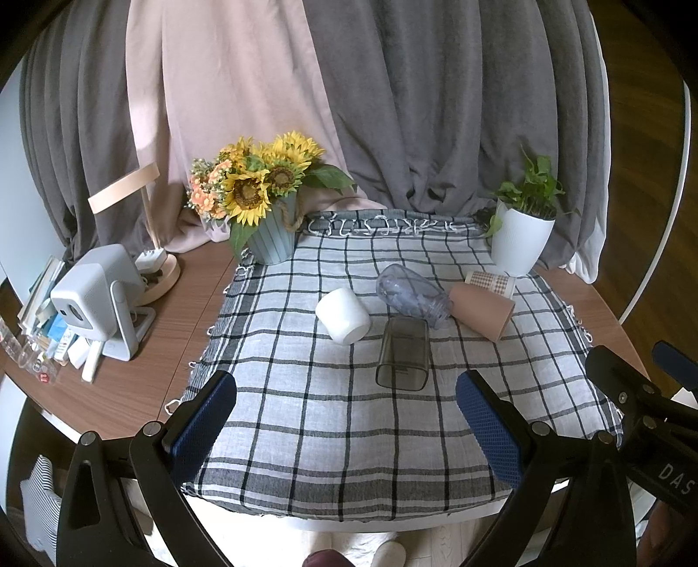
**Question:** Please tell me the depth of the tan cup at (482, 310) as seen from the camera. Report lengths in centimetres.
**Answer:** Approximately 38 centimeters.

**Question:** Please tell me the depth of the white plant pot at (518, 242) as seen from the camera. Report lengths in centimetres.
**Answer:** Approximately 47 centimeters.

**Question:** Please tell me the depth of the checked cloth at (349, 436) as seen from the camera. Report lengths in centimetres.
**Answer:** Approximately 30 centimeters.

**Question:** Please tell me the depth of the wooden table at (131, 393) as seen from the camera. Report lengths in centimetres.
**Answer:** Approximately 33 centimeters.

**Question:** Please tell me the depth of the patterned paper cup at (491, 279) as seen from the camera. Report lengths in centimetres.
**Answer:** Approximately 43 centimeters.

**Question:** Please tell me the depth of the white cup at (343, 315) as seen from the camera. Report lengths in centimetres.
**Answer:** Approximately 38 centimeters.

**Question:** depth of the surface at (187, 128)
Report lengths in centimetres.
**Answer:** Approximately 45 centimeters.

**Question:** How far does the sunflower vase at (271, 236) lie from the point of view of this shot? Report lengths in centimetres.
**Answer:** Approximately 53 centimeters.

